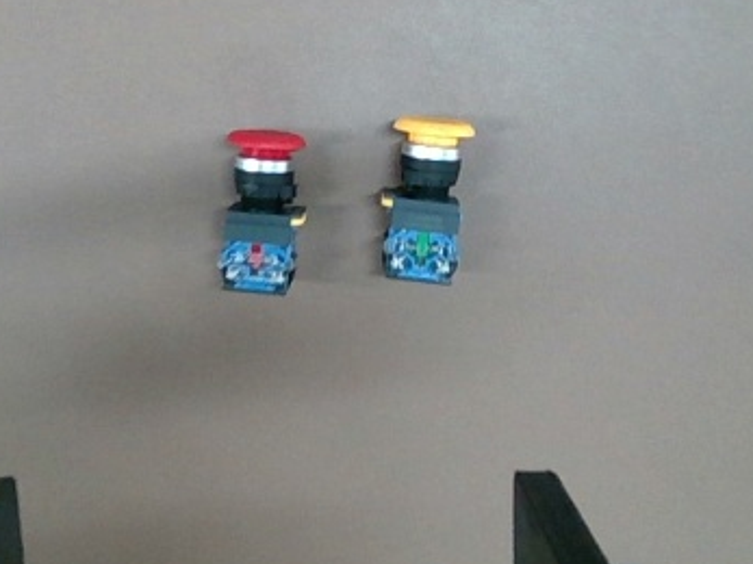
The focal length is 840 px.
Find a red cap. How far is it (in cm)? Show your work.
Location: (270, 146)
Opposite edges: (231, 144), (304, 144)
Size in the image = 304 - 231 = 73 px
Physical size ≈ 3.5 cm
Depth = focal length × physical size / size in the image = 840 × 3.5 / 73 = 40.3 cm
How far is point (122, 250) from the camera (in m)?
0.437
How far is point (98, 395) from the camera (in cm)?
44.4
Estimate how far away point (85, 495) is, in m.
0.450
